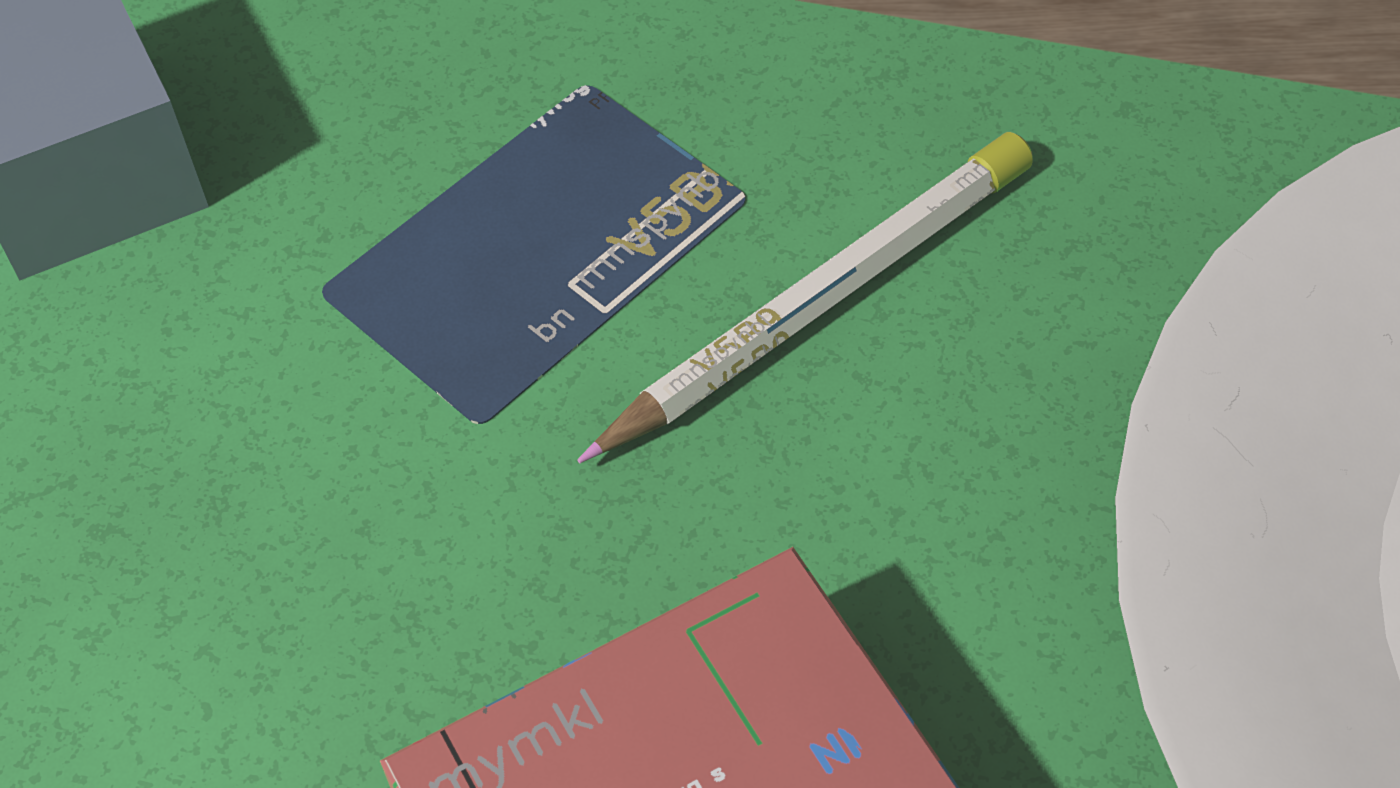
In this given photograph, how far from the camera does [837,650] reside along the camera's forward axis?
35.6cm

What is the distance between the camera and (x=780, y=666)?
354 millimetres

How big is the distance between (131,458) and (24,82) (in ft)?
0.286

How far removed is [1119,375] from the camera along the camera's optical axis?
422 mm

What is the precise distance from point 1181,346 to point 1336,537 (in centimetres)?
4.9

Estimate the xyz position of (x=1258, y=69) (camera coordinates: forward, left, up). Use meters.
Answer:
(1.691, -0.486, 0.282)

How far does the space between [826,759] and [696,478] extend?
0.084 metres

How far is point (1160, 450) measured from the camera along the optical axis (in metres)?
0.388

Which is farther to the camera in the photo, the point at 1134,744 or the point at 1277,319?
the point at 1277,319

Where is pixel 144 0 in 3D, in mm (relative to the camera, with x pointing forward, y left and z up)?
(492, 140, 99)

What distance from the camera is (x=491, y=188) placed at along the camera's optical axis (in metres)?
0.454

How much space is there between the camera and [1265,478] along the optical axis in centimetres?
39.3

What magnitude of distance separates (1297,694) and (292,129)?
26.2 centimetres

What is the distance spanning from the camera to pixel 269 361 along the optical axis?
42.9 centimetres

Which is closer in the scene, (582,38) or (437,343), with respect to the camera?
(437,343)

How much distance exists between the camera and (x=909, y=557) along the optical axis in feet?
1.306

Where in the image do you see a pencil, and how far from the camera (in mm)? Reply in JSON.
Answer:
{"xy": [817, 292], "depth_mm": 424}

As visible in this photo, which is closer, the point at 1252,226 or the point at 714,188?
the point at 1252,226
